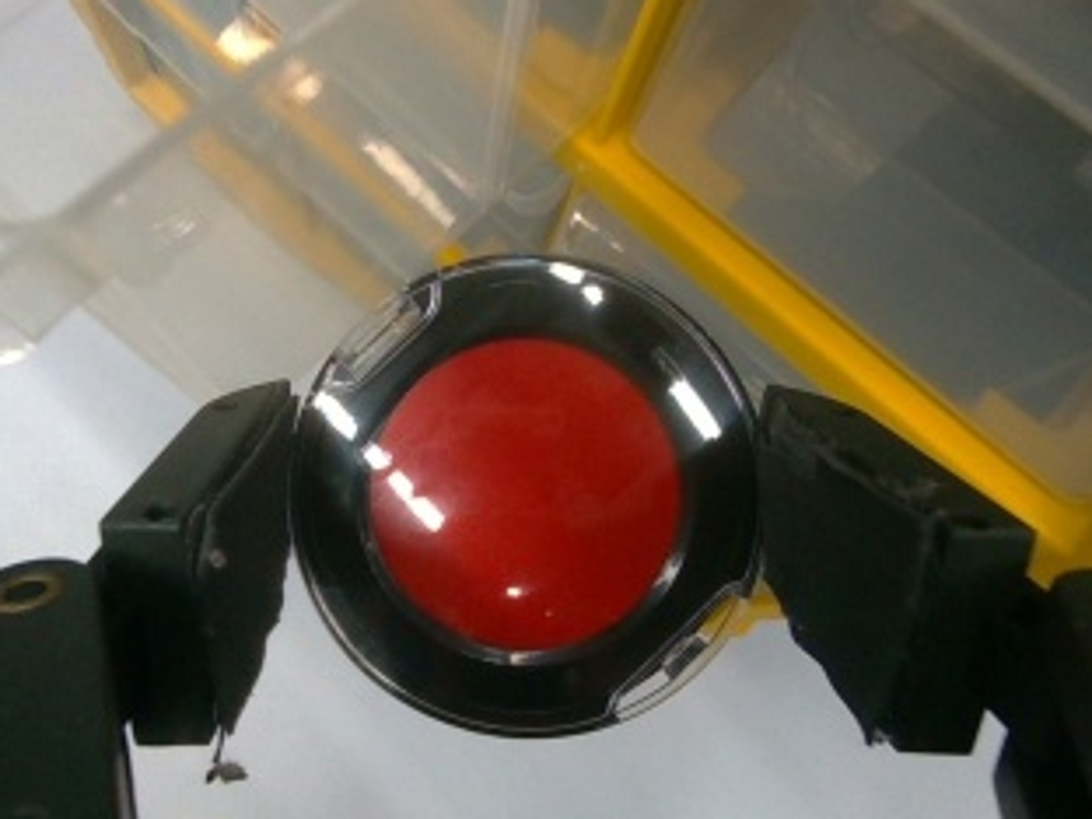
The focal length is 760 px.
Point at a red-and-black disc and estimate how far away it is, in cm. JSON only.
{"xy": [523, 502], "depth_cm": 8.7}
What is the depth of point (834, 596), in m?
0.080
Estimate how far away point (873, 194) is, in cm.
12.6
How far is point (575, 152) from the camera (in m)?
0.163
